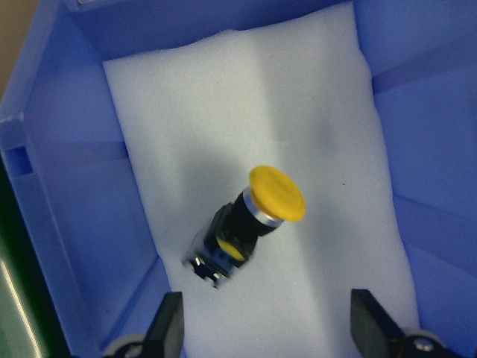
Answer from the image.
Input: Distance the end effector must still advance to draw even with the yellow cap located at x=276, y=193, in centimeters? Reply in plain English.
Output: To be level with the yellow cap located at x=276, y=193, the gripper must still advance 3.4 centimeters.
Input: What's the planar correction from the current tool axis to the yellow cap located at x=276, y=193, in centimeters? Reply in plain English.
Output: The sideways and vertical offset from the gripper's axis to the yellow cap located at x=276, y=193 is 0.8 centimeters to the right and 4.6 centimeters up.
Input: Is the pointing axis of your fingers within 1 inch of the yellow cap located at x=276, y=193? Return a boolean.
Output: false
